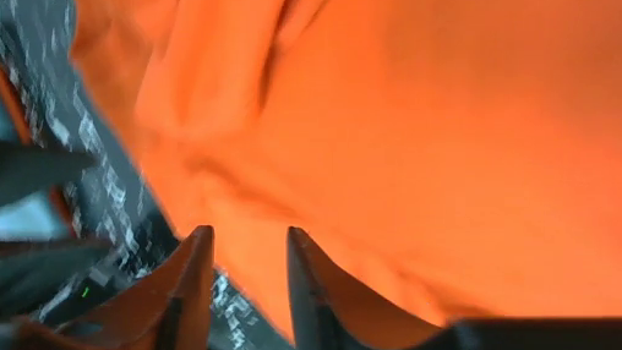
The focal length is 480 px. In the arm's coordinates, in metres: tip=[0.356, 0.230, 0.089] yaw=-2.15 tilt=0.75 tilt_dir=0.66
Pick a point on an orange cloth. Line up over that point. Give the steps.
Orange cloth: at (387, 64)
Where the gripper would land: (374, 135)
Gap right in the picture ≈ 0.001 m
Gap up in the picture ≈ 0.032 m
Picture right, in the arm's axes = (cos(yaw), sin(yaw)) = (cos(-2.15), sin(-2.15)) = (-0.547, -0.837)
Picture up, in the arm's axes = (-sin(yaw), cos(yaw)) = (0.837, -0.547)
Move = gap right × picture right + gap up × picture up = 0.001 × (-0.547, -0.837) + 0.032 × (0.837, -0.547) = (0.026, -0.018) m
New position = tip + move = (0.356, 0.230) + (0.026, -0.018) = (0.382, 0.212) m
Distance to move = √(0.026² + (-0.018)²) = 0.032 m
Already lined up (within 0.02 m)? 0.032 ≥ 0.02, so no
